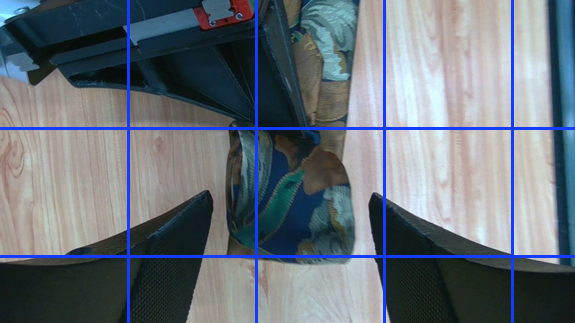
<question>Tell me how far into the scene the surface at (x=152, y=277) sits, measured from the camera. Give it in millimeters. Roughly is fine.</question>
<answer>87 mm</answer>
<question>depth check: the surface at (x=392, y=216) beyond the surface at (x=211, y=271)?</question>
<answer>Nope</answer>
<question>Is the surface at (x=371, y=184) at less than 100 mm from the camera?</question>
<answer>Nope</answer>
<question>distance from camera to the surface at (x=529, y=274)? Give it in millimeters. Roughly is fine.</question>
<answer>50 mm</answer>
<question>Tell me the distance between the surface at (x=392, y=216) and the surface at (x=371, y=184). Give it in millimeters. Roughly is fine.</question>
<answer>81 mm</answer>
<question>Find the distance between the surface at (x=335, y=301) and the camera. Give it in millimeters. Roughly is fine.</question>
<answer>199 mm</answer>
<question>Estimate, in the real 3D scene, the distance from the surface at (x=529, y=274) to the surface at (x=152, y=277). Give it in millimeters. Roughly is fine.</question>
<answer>92 mm</answer>
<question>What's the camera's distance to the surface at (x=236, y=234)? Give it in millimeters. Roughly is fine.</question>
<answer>135 mm</answer>
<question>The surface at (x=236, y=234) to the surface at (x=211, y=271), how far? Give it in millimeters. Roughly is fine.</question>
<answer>80 mm</answer>
